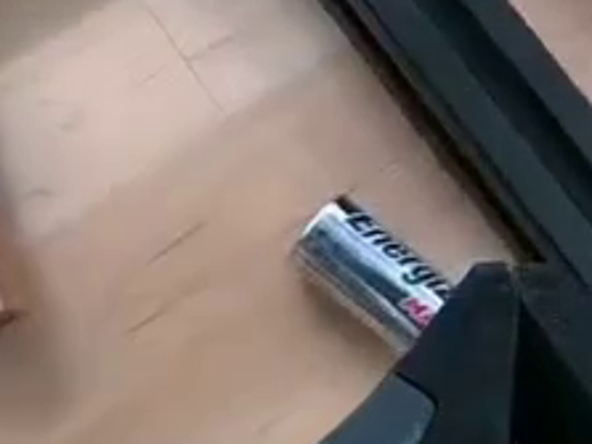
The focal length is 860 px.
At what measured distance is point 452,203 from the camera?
6.08 inches

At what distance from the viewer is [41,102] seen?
0.159 metres

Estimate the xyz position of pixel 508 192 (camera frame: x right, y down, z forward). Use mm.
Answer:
(36, -5, 141)

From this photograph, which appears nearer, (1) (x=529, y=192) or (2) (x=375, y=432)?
(2) (x=375, y=432)

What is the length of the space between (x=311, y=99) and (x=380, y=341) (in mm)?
45

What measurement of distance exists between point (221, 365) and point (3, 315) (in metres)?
0.035

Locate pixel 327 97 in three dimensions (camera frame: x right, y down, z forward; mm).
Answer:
(6, -23, 159)

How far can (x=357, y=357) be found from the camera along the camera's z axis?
0.151 metres

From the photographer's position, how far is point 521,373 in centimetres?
8.2

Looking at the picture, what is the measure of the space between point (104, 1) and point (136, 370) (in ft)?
0.218

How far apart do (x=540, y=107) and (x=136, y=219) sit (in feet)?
0.236

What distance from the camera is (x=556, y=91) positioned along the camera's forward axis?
140 mm

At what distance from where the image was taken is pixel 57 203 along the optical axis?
0.510 feet

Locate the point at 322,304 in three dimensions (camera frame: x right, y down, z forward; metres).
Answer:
(0.005, 0.014, 0.152)

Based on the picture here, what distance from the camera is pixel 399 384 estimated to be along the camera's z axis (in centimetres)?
7.2

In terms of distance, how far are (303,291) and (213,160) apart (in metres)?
0.028

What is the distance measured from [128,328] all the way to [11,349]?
0.019 m

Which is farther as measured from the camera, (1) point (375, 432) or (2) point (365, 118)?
(2) point (365, 118)

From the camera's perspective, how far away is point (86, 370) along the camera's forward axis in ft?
0.493

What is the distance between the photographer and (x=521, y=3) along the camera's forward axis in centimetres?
15.9
